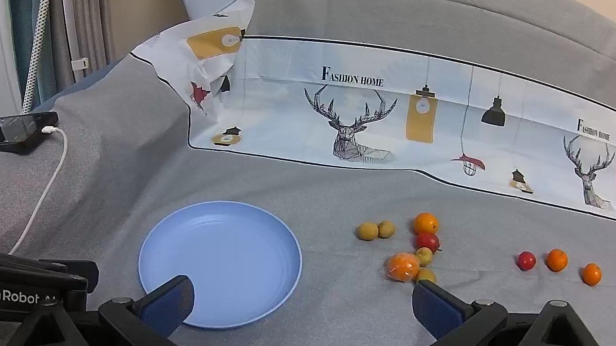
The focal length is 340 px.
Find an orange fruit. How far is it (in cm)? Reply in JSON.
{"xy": [403, 267], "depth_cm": 40.6}
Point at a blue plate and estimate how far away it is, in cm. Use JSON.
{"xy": [241, 257], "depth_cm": 41.8}
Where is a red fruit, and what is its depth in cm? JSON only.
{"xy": [525, 261], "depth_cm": 43.3}
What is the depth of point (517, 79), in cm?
58.5
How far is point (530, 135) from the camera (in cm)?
63.1
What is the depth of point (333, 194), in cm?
53.7
